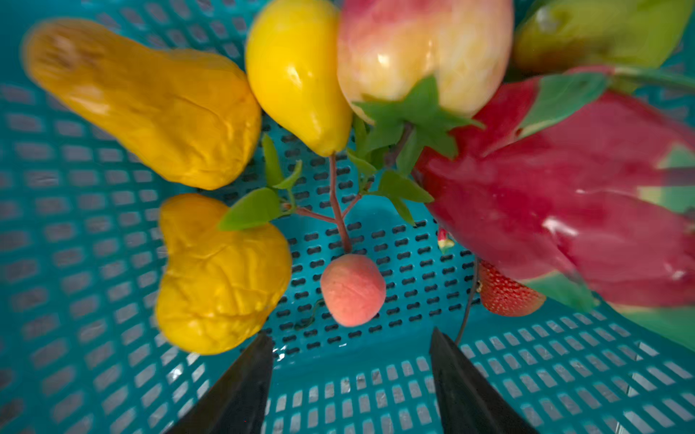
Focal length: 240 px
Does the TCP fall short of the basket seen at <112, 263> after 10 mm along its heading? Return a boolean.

True

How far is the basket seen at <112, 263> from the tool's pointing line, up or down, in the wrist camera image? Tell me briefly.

Approximately 13 mm up.

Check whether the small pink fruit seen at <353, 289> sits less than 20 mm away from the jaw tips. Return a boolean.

False

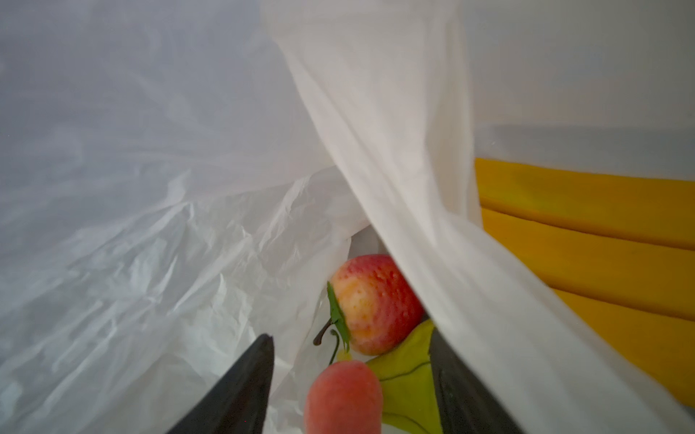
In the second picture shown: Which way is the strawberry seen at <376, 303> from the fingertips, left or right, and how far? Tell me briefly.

Something like 17 mm to the right.

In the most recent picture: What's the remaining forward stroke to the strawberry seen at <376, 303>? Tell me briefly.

About 45 mm.

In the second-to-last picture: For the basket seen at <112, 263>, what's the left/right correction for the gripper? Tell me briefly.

Roughly 113 mm to the left for the basket seen at <112, 263>.

